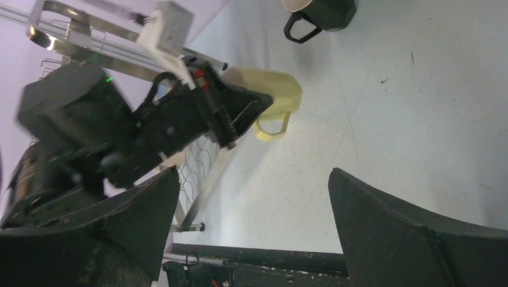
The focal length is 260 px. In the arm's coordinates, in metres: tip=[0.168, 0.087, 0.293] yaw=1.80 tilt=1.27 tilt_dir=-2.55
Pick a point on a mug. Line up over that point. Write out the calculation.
Mug: at (329, 14)
Where the gripper would land: (422, 186)
Error right in the picture ≈ -0.079 m
Error up in the picture ≈ 0.273 m
Picture right, in the arm's axes = (cos(yaw), sin(yaw)) = (cos(1.80), sin(1.80)) = (-0.227, 0.974)
Picture up, in the arm's axes = (-sin(yaw), cos(yaw)) = (-0.974, -0.227)
Move = error right × picture right + error up × picture up = -0.079 × (-0.227, 0.974) + 0.273 × (-0.974, -0.227) = (-0.248, -0.139) m
Goal = tip + move = (0.168, 0.087) + (-0.248, -0.139) = (-0.080, -0.052) m
Distance to move = √((-0.248)² + (-0.139)²) = 0.284 m
Lined up before the move (within 0.02 m)? 0.284 ≥ 0.02, so no
